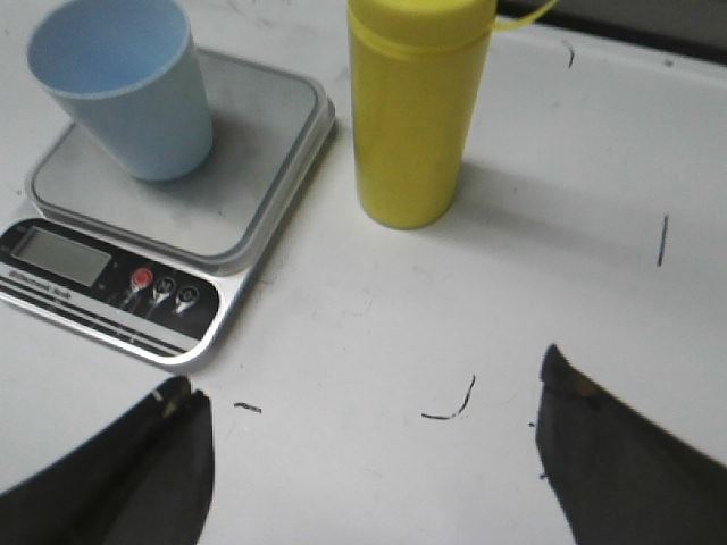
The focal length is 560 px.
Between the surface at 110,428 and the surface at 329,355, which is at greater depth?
The surface at 329,355.
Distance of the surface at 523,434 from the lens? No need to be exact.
292 millimeters.
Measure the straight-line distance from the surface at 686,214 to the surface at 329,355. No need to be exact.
240 millimeters.
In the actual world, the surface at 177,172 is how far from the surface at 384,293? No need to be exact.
137 millimeters.
